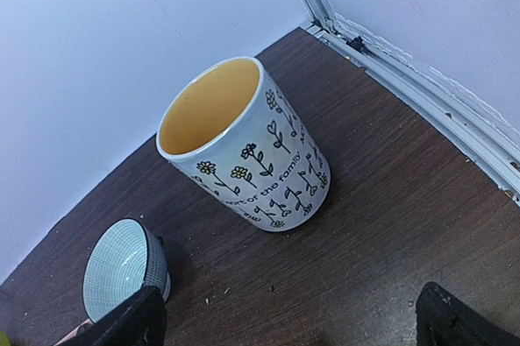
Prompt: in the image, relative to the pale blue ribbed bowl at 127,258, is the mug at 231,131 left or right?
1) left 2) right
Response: 2

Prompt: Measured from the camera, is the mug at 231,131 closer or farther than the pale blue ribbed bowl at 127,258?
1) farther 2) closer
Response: 2

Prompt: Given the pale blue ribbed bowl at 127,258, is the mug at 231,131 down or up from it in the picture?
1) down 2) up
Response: 2

